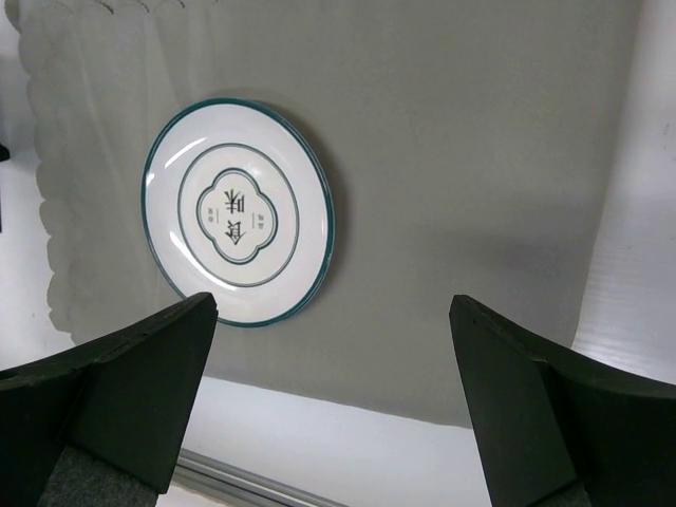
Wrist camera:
Query: Any idea how far the metal rail at (243,481) is from the plate at (239,211)? Tell me briefly.
Result: About 0.278 m.
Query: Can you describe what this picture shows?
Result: A white plate with a green rim and Chinese characters at its centre sits on a grey, scallop-edged cloth or mat on a white surface, with two black gripper fingers in the foreground.
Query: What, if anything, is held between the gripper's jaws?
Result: Nothing
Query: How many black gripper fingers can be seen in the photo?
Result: There are two black gripper fingers.
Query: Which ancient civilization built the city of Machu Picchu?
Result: The Inca
Query: What's the camera depth reading for the plate at (239,211)? Tell me briefly.
Result: Depth: 0.338 m.
